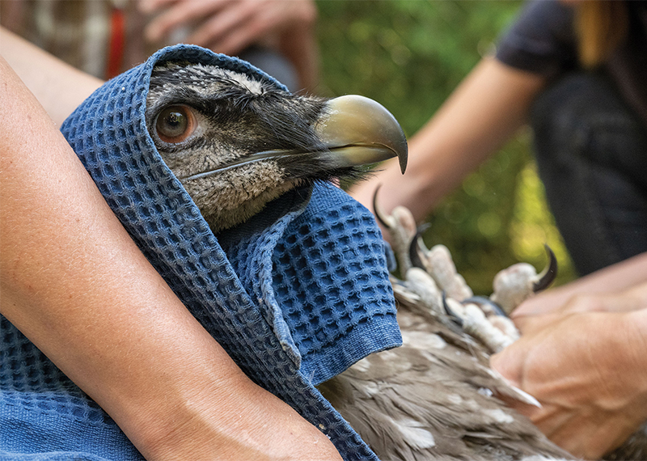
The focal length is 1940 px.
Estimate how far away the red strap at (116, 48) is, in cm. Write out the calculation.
Edge pixels: (119, 8), (113, 77)
Real size ≈ 4.6 cm
Size in the image = √((119 - 113)² + (77 - 8)²) = 69 px
Distance from the camera = focal length × real size / size in the image = 1940 × 4.6 / 69 = 129.3 cm
